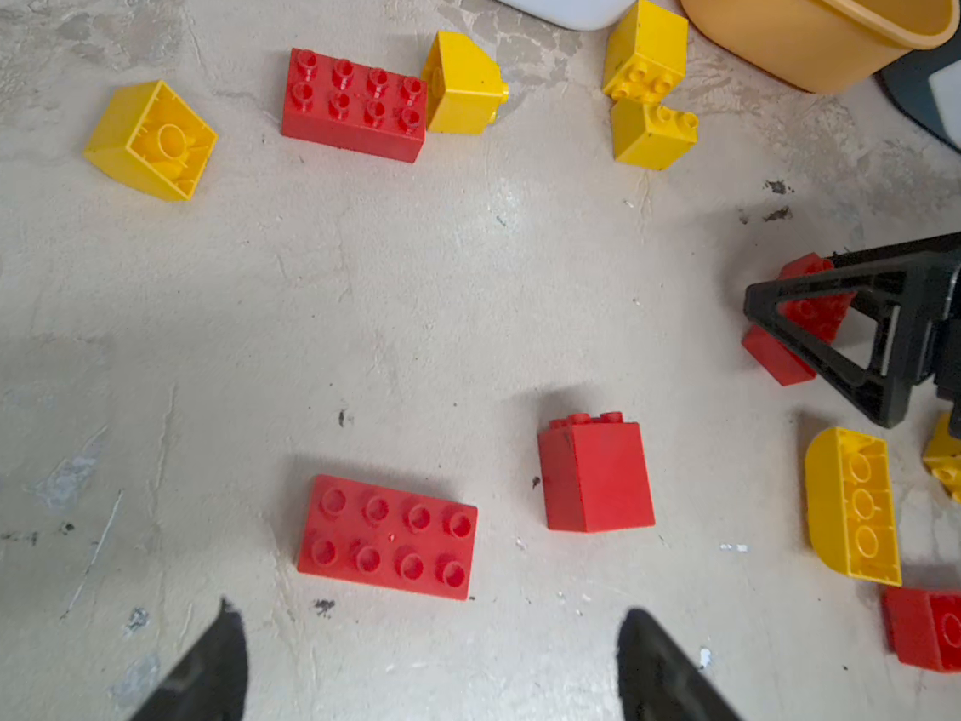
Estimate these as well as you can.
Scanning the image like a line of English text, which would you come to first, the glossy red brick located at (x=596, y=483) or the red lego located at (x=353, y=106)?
the red lego
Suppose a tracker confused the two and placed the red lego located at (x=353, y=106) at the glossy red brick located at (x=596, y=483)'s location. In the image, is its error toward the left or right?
right
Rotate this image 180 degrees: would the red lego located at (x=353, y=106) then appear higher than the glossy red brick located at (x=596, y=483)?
no
